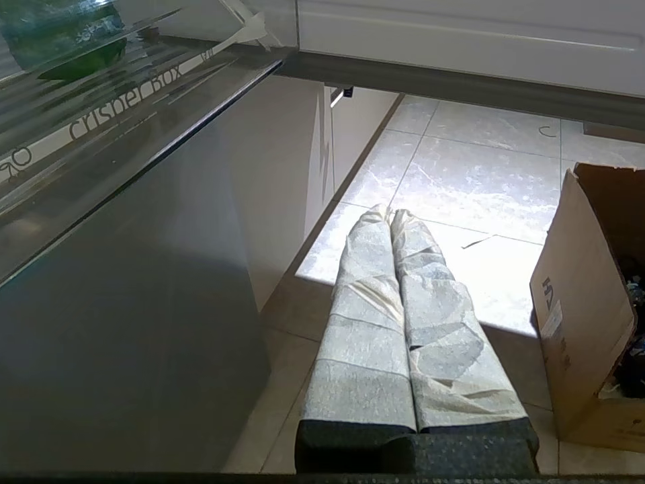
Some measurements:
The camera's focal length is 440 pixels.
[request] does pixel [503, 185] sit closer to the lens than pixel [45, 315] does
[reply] nope
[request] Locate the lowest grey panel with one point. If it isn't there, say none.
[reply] [89, 302]
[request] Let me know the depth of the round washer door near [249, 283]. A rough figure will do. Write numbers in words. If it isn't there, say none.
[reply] none
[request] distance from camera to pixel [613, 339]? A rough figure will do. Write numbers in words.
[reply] seventy-six centimetres
